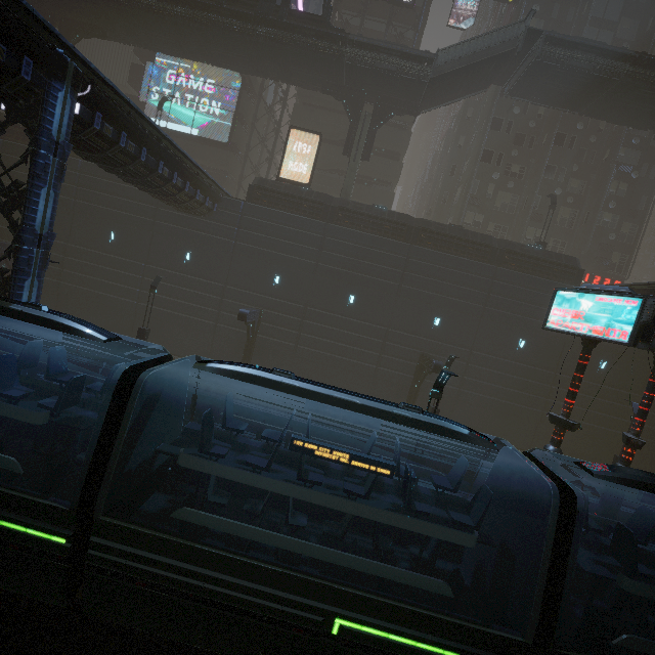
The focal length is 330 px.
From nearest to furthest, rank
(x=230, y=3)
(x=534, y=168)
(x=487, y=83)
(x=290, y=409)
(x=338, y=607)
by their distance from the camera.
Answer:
(x=338, y=607), (x=290, y=409), (x=230, y=3), (x=487, y=83), (x=534, y=168)

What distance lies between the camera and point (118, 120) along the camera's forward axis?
40.9ft

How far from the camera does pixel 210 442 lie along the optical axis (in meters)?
6.56

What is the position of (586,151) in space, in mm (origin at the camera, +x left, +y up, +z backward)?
(-25424, 17200, -32094)

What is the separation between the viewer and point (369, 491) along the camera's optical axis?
6.13 metres

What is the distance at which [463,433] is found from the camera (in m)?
6.55

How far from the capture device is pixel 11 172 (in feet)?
77.0

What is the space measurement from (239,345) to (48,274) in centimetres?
1492

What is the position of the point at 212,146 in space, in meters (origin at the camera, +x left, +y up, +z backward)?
(11.65, 18.27, -33.12)

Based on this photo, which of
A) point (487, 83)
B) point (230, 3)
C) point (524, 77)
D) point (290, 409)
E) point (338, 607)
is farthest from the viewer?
point (487, 83)

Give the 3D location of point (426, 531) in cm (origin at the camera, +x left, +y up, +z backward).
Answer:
(-177, -366, -587)

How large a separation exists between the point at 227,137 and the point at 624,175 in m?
38.1

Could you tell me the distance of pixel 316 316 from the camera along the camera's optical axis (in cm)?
2319

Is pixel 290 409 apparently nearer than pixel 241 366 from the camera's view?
No

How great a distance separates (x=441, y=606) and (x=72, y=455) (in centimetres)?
927

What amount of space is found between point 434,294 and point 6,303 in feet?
69.8

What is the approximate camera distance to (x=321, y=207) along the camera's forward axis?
23.0 m

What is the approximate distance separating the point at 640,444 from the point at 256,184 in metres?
24.2

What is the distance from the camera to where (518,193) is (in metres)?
32.6

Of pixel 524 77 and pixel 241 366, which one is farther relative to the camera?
pixel 524 77

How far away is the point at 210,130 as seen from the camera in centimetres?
3275

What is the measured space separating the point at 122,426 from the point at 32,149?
9.75 meters
